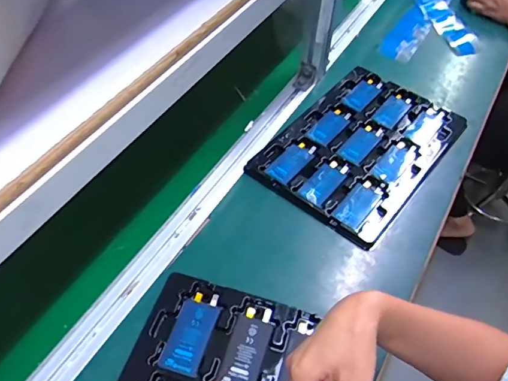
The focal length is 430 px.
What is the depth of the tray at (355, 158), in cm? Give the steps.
Endpoints: (405, 88), (306, 213)
Actual size ≈ 26.2 cm
Apparent size = sqrt((405 - 306)^2 + (213 - 88)^2) = 159 px
Depth = focal length * actual size / apparent size = 430 * 26.2 / 159 = 70.9 cm
